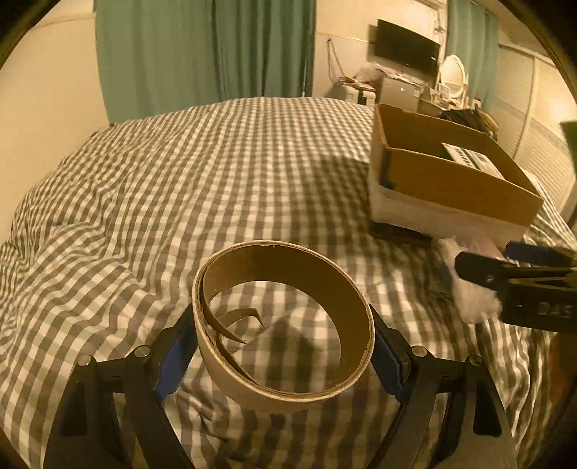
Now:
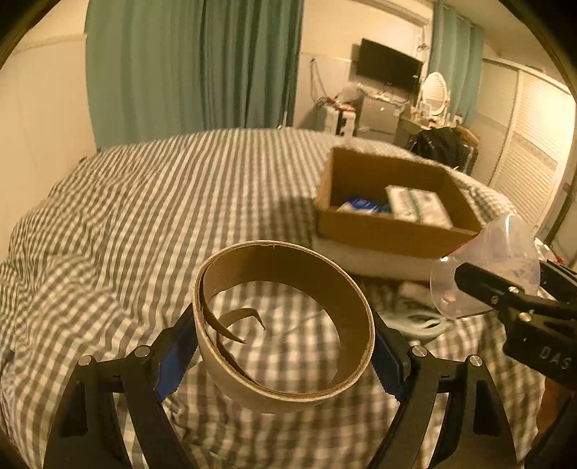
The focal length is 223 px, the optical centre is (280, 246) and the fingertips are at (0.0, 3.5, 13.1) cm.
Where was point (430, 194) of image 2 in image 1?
[482, 156]
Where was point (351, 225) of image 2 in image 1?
[423, 169]
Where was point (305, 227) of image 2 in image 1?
[353, 186]
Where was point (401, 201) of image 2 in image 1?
[461, 157]
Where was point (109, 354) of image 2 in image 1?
[113, 337]
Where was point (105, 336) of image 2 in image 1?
[109, 313]
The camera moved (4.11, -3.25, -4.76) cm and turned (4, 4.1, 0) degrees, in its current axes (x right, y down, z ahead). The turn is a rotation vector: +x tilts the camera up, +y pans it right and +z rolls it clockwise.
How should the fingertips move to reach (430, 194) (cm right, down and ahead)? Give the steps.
Same point in image 1: (482, 156)
Lens distortion: too large to triangulate
Depth by eye ≈ 25.1 cm
Right of the camera ≈ 20.9 cm
Down from the camera ≈ -7.2 cm
From the fingertips = (right, down, depth) - fingertips = (20.9, -7.2, 25.1) - (0.0, 3.5, 13.1) = (20.9, -10.7, 12.0) cm
Between the fingers? no
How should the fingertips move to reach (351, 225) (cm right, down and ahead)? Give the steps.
Same point in image 1: (423, 169)
Lens distortion: too large to triangulate
Depth by eye ≈ 21.4 cm
Right of the camera ≈ 7.1 cm
Down from the camera ≈ -2.1 cm
From the fingertips = (right, down, depth) - fingertips = (7.1, -2.1, 21.4) - (0.0, 3.5, 13.1) = (7.1, -5.6, 8.3) cm
Between the fingers? no
